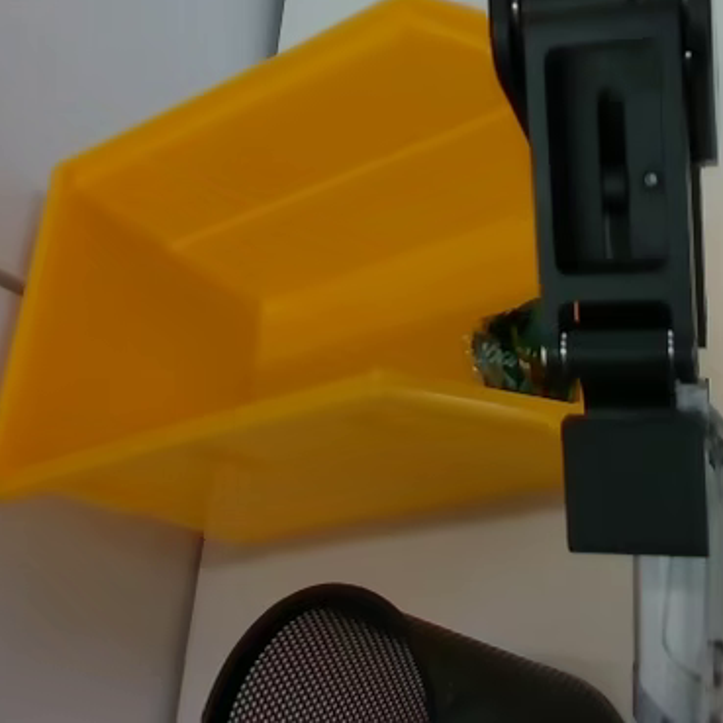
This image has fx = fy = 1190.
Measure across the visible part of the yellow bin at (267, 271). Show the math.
Real size: about 17.3 cm
Opposite edges: (215, 91), (290, 533)
Apparent size = sqrt((290 - 215)^2 + (533 - 91)^2) = 448 px
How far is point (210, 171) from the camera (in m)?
0.46
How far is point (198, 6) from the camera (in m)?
0.61
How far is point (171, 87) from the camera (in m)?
0.58
